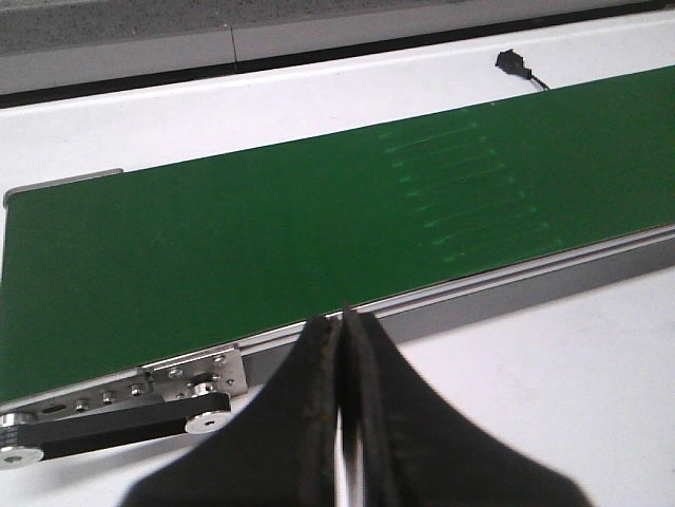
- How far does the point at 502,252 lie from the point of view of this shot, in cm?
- Approximately 33.4 cm.
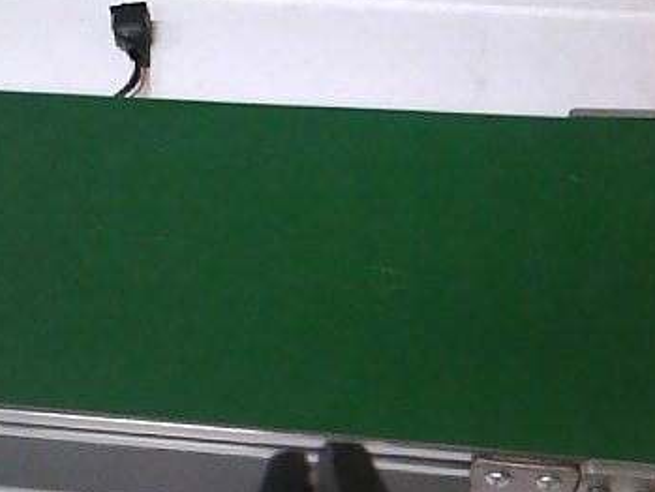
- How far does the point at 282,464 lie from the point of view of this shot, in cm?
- Approximately 10.6 cm.
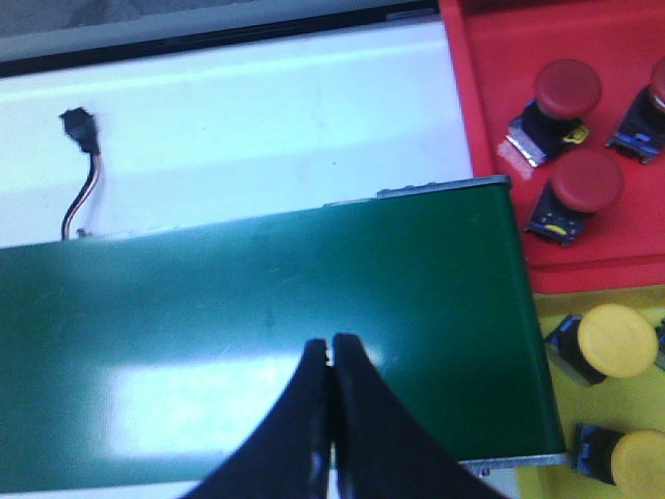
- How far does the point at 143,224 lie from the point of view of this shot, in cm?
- Approximately 39.3 cm.
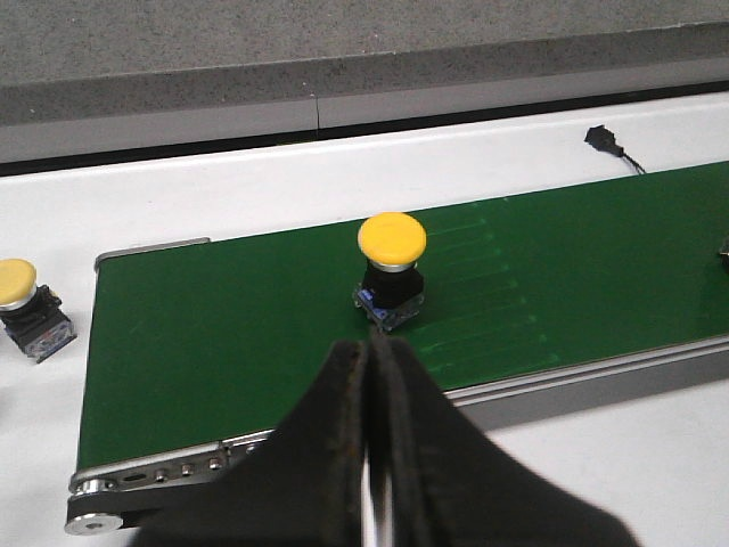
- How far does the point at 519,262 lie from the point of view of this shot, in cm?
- Approximately 39.2 cm.
